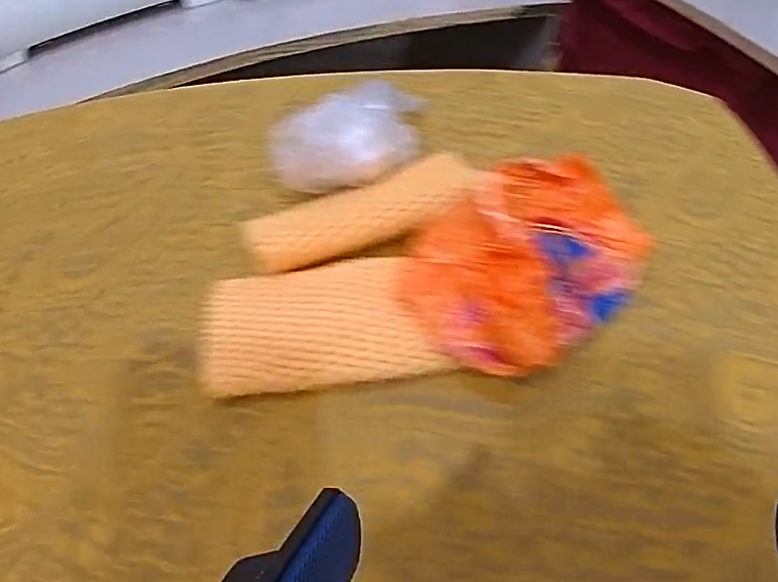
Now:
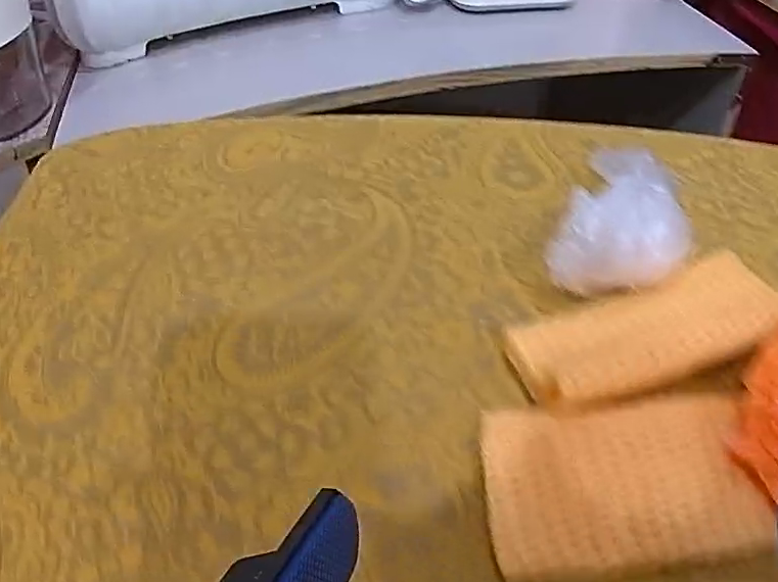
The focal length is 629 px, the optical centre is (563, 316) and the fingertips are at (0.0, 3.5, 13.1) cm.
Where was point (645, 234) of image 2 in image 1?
[350, 137]
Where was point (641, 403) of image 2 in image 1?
[333, 265]
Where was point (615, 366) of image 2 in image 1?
[316, 238]
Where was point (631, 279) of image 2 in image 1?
[351, 176]
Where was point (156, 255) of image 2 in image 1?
[18, 208]
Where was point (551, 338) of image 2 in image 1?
[271, 223]
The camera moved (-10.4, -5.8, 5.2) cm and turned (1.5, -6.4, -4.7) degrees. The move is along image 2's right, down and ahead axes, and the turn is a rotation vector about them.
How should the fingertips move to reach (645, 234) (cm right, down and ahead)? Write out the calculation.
Same point in image 1: (350, 137)
Lens distortion: too large to triangulate
Depth ≈ 25.7 cm
Right of the camera = (x - centre x) * depth / focal length = (645 - 563) * 25.7 / 629 = 3.4 cm
Down from the camera = (y - centre y) * depth / focal length = (234 - 316) * 25.7 / 629 = -3.4 cm
From the fingertips = (right, down, depth) - fingertips = (3.4, -3.4, 25.7) - (0.0, 3.5, 13.1) = (3.4, -6.9, 12.6) cm
If I closed now, would that point be between the fingertips? no
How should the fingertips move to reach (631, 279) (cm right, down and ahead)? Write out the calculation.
Same point in image 1: (351, 176)
Lens distortion: too large to triangulate
Depth ≈ 26.1 cm
Right of the camera = (x - centre x) * depth / focal length = (631 - 563) * 26.1 / 629 = 2.8 cm
Down from the camera = (y - centre y) * depth / focal length = (279 - 316) * 26.1 / 629 = -1.5 cm
From the fingertips = (right, down, depth) - fingertips = (2.8, -1.5, 26.1) - (0.0, 3.5, 13.1) = (2.8, -5.0, 13.0) cm
If I closed now, would that point be between the fingertips? no
